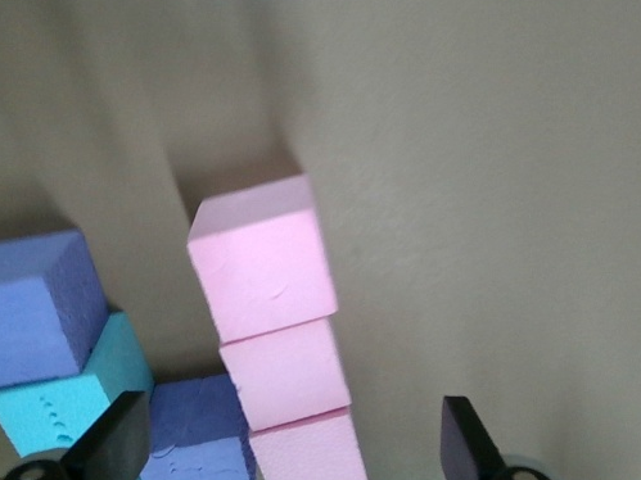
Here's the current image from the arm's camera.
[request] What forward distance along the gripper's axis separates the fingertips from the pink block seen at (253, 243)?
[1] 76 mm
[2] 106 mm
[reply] 1
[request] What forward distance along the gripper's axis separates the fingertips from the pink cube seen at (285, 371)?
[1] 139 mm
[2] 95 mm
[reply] 2
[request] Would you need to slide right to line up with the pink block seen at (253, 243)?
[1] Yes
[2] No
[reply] 2
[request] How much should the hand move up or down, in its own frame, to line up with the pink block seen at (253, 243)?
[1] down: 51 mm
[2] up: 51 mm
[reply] 2
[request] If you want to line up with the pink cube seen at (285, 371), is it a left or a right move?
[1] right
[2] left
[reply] 2
